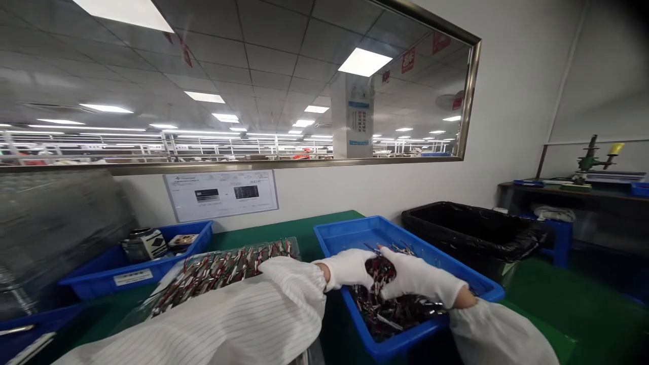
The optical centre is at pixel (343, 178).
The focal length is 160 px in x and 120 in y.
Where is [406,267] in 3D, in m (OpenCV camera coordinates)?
(0.102, 0.189, 0.258)

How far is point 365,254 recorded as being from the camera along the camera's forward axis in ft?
0.961

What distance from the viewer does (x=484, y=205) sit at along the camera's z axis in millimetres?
1455

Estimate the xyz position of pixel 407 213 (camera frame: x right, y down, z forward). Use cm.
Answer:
(36.2, 25.3, 89.8)

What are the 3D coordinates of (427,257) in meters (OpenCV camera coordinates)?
(0.200, 0.245, 0.376)

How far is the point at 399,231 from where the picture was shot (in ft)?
1.577

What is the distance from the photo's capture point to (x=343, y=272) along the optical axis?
230mm

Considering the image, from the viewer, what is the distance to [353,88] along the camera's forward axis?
235.8 centimetres

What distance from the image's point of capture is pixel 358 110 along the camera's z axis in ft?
8.728

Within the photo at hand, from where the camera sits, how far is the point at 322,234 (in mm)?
525

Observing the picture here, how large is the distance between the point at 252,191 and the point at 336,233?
374 mm

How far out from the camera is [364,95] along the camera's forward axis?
2548 mm

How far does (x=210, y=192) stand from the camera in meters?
0.555

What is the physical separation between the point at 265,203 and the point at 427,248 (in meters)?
0.573

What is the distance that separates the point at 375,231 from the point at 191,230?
2.046 feet
